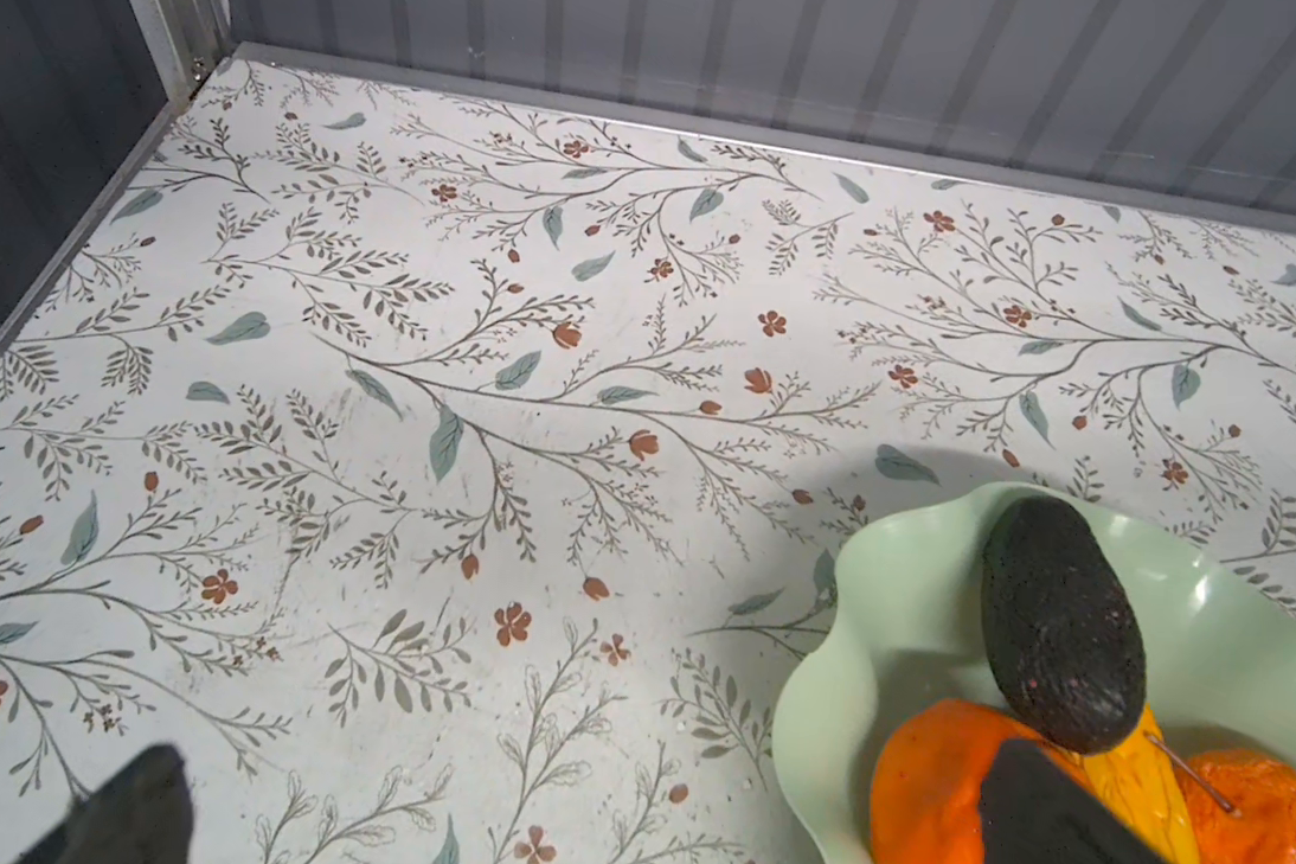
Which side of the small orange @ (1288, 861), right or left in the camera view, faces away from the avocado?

Right

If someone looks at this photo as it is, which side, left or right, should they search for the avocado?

Right

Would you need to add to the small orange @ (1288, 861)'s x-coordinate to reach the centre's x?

No

